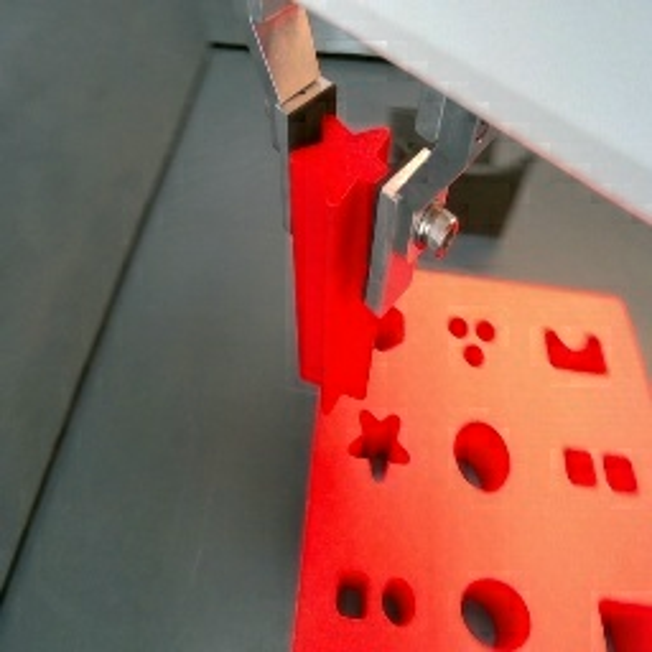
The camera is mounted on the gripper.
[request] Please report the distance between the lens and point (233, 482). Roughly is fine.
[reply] The camera is 12 in from point (233, 482).
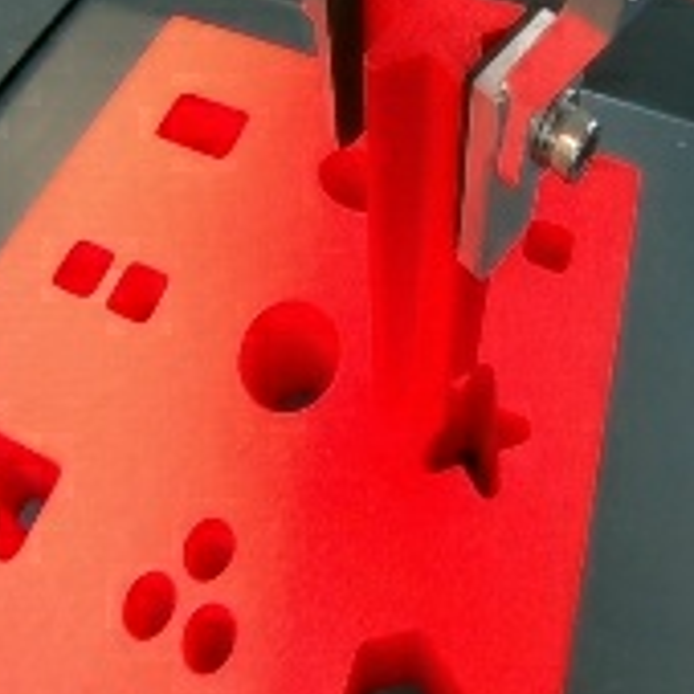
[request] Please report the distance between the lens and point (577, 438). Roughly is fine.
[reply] The camera is 8 in from point (577, 438).
